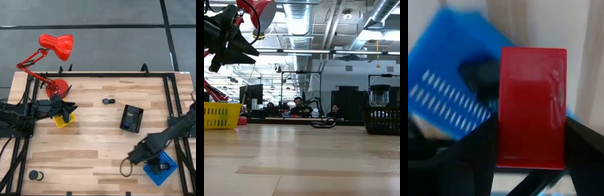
The blue tray near column 438, row 99 lies to the gripper's left.
The range from the camera to the blue tray near column 438, row 99 is 21.2 cm.
